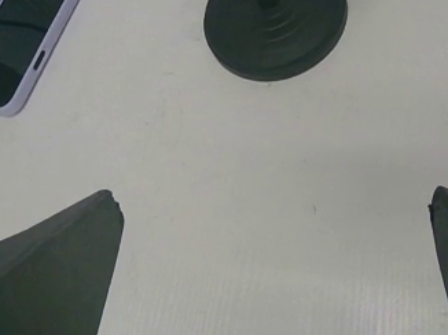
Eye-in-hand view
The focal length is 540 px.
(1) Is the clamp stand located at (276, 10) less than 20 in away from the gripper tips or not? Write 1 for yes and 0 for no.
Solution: 1
